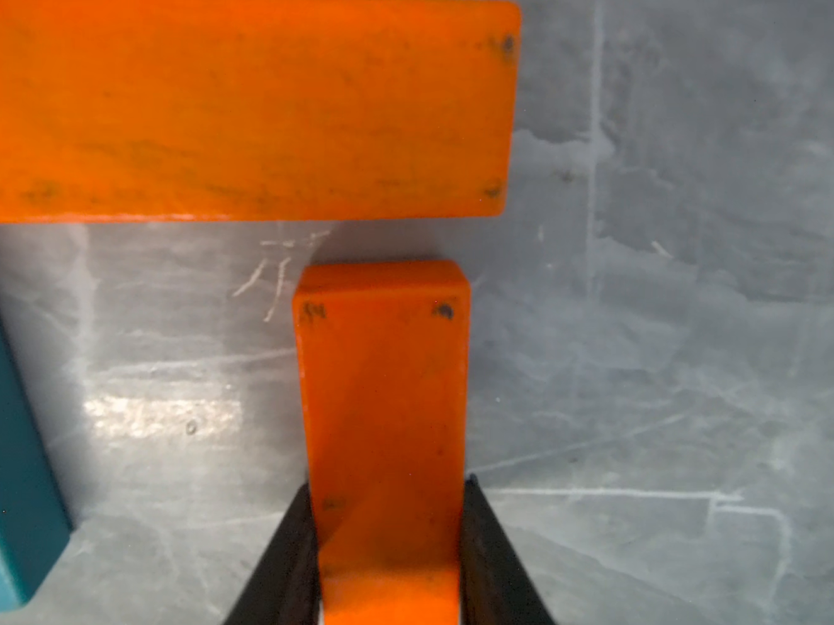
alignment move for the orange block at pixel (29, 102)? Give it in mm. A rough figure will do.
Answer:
left 50 mm, up 81 mm
